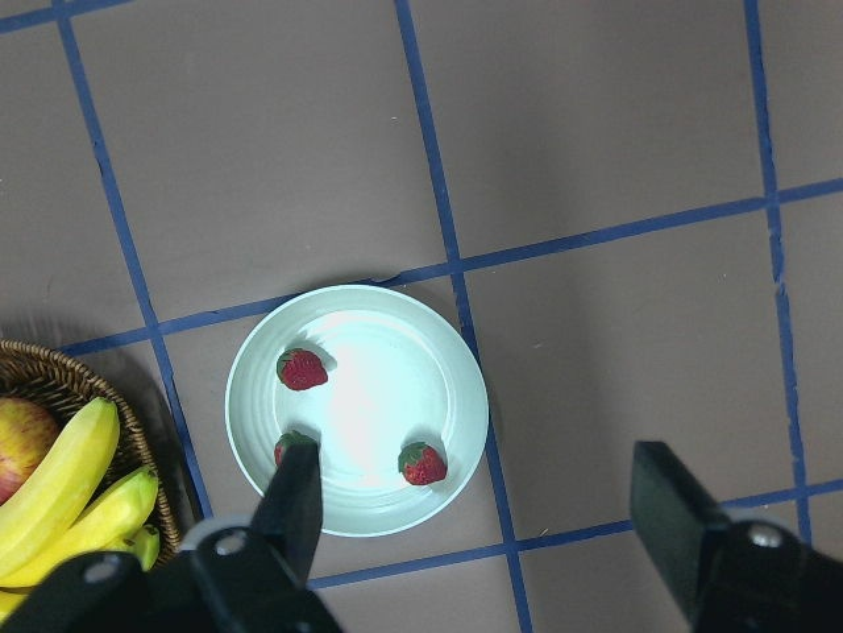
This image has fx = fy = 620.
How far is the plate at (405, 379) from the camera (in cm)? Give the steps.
True size ~ 19.6 cm
Edges: (244, 341), (470, 474)
Size in the image = sqrt((470 - 244)**2 + (474 - 341)**2) = 262 px
Depth = focal length * true size / size in the image = 620 * 19.6 / 262 = 46.4 cm
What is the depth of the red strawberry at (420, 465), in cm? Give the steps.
True size ~ 3.4 cm
Edges: (406, 446), (433, 482)
Size in the image = sqrt((433 - 406)**2 + (482 - 446)**2) = 45 px
Depth = focal length * true size / size in the image = 620 * 3.4 / 45 = 46.8 cm
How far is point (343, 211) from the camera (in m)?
0.454
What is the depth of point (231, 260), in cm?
46.1
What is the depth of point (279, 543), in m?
0.112
